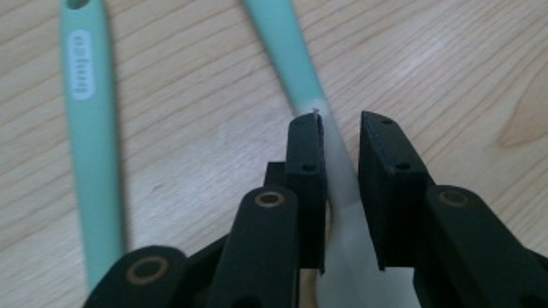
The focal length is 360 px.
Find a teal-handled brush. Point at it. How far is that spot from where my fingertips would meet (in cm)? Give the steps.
Where the fingertips would meet: pixel (333, 146), depth ≈ 11.4 cm
Teal-handled brush: pixel (87, 48), depth ≈ 11.4 cm
Ahead = object depth − fingertip depth = 11.4 − 11.4 = 0.0 cm
Right of the fingertips ≈ -7.9 cm
Down from the fingertips ≈ -3.2 cm
Straight-line distance = √(ahead² + right² + down²) = √(0.0² + (-7.9)² + (-3.2)²) = 8.5 cm
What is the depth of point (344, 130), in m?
0.118
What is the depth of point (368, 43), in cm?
12.7
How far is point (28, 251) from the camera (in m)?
0.105
